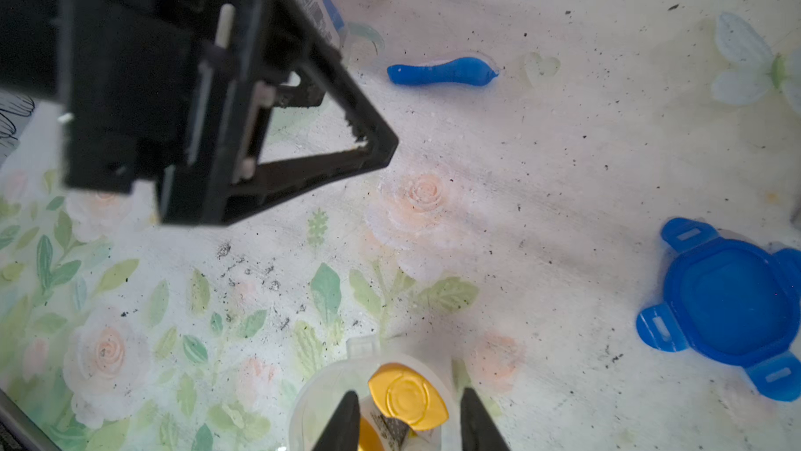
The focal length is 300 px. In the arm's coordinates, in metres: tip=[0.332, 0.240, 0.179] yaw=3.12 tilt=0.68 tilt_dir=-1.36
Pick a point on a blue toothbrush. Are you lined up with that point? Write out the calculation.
Blue toothbrush: pixel (443, 71)
Spot straight below the gripper: (426, 369)
Gap right in the image ~ 0.004 m
Gap up in the image ~ 0.231 m
Image right, in the arm's axes = (cos(yaw), sin(yaw)) = (cos(3.12), sin(3.12)) = (-1.000, 0.022)
Image up, in the arm's axes = (-sin(yaw), cos(yaw)) = (-0.022, -1.000)
Move = gap right * image right + gap up * image up = 0.004 * (-1.000, 0.022) + 0.231 * (-0.022, -1.000) = (-0.009, -0.231) m
Target = tip + move = (0.332, 0.240) + (-0.009, -0.231) = (0.323, 0.009) m
Distance to move = sqrt((-0.009)**2 + (-0.231)**2) = 0.231 m
Lined up (within 0.02 m)? 0.231 >= 0.02, so no
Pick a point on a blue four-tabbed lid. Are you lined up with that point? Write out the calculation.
Blue four-tabbed lid: pixel (732, 305)
Spot straight below the gripper: (426, 369)
Gap right in the image ~ 0.213 m
Gap up in the image ~ 0.028 m
Image right, in the arm's axes = (cos(yaw), sin(yaw)) = (cos(3.12), sin(3.12)) = (-1.000, 0.022)
Image up, in the arm's axes = (-sin(yaw), cos(yaw)) = (-0.022, -1.000)
Move = gap right * image right + gap up * image up = 0.213 * (-1.000, 0.022) + 0.028 * (-0.022, -1.000) = (-0.214, -0.023) m
Target = tip + move = (0.332, 0.240) + (-0.214, -0.023) = (0.118, 0.217) m
Distance to move = sqrt((-0.214)**2 + (-0.023)**2) = 0.215 m
Lined up (within 0.02 m)? 0.215 >= 0.02, so no
